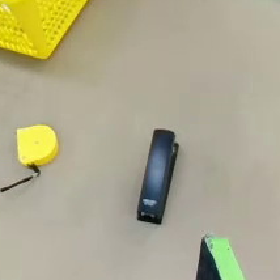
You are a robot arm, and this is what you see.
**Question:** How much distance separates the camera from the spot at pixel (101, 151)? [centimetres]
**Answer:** 67.5 centimetres

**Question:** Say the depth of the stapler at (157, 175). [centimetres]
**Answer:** 59.5 centimetres

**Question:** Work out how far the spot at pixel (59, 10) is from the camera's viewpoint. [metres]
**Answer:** 0.722 metres

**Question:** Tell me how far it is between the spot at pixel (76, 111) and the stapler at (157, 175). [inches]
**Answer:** 7.4 inches

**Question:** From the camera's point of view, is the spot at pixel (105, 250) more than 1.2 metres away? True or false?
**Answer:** false

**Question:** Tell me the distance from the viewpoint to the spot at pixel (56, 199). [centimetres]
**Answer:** 64.5 centimetres

